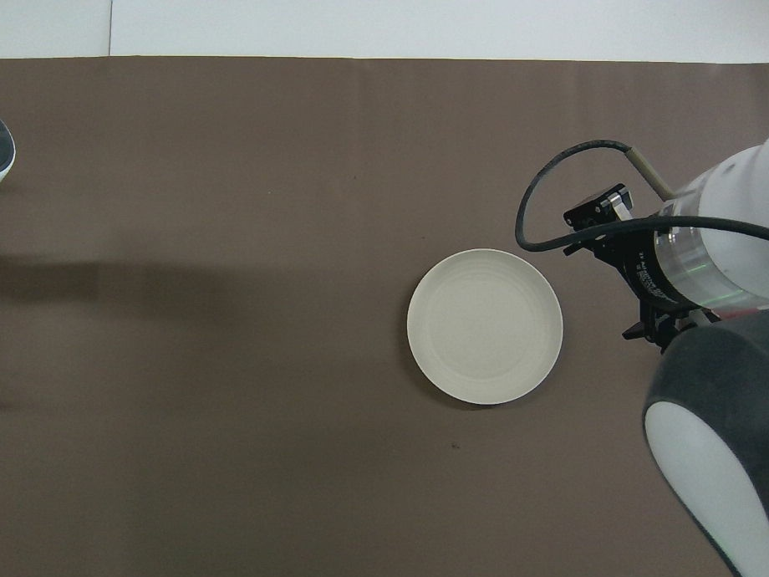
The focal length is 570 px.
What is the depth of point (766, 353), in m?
0.220
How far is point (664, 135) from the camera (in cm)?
88.5
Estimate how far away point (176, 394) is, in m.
0.844
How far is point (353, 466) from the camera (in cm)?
83.5
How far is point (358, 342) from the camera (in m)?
0.854
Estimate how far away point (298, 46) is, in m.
0.908
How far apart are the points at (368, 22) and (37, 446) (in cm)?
81.9
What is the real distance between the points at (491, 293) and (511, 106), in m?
0.297
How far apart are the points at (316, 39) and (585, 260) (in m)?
0.543
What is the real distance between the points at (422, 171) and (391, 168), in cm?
4.8
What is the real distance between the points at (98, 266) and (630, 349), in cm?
80.1
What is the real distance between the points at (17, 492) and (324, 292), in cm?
52.4
